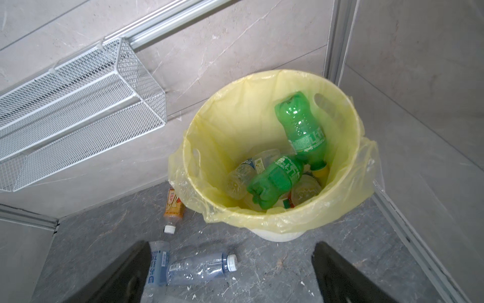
After setting the jaws for the green bottle located at [273, 183] and then reaching for the bin located at [236, 127], is the jaw gap too narrow or too wide?
Too narrow.
Treating the picture as a map oriented with north at the top, which is further south: the green bottle located at [273, 183] or the white cap located at [231, 258]?
The white cap.
If a lidar swept both from the same distance, which of the green bottle located at [273, 183] or the bin located at [236, 127] would it hit with fewer beams?
The green bottle.
